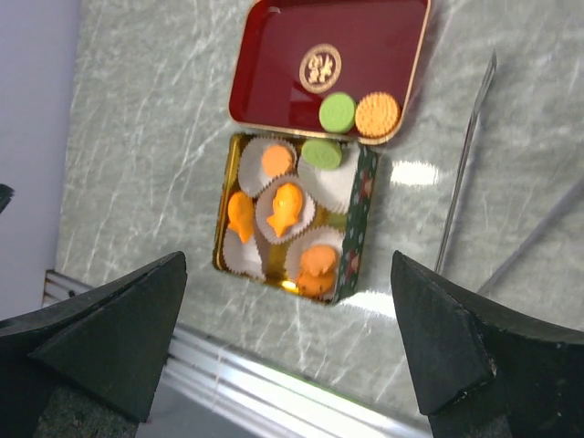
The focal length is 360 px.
farther target (the spot at (140, 18), the spot at (86, 354)) = spot at (140, 18)
which farther the spot at (486, 311) vs the spot at (418, 349) = spot at (418, 349)
the spot at (136, 214) range from camera (mm) = 603
the spot at (171, 137) camera distance (mm) = 565
the spot at (75, 130) z distance from camera (mm) = 715
